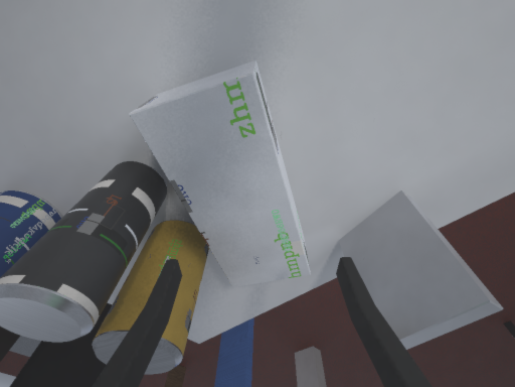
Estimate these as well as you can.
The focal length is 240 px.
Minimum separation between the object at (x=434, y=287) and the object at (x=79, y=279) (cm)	19.1
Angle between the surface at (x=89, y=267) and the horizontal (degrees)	90
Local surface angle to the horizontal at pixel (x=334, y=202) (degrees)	0
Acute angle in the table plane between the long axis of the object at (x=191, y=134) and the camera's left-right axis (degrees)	73
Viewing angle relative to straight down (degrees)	35
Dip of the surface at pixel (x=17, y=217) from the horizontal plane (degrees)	90
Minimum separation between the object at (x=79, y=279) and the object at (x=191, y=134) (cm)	3.3
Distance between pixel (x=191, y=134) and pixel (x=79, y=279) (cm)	10.2
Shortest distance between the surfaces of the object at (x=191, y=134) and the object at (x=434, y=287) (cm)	4.0
